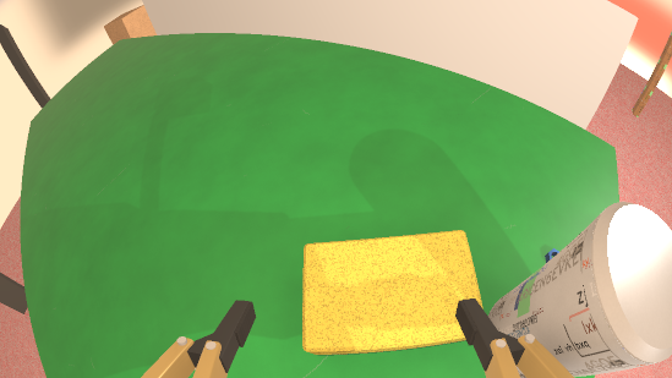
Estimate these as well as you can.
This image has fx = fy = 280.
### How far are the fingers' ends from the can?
11.0 cm

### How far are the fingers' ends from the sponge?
2.8 cm

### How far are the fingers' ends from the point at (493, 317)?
9.1 cm

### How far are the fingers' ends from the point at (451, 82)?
31.1 cm

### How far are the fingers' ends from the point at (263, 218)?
13.1 cm

